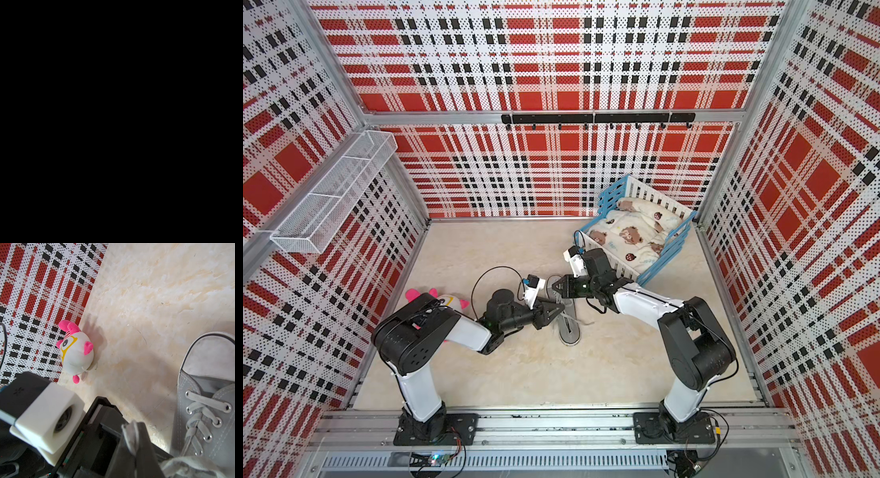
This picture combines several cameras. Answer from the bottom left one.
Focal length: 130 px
Measured along the approach axis, the fingertips are short of the pink-and-white plush toy at (x=76, y=352) by 26 cm.
The side of the gripper that the pink-and-white plush toy at (x=76, y=352) is on is the left.
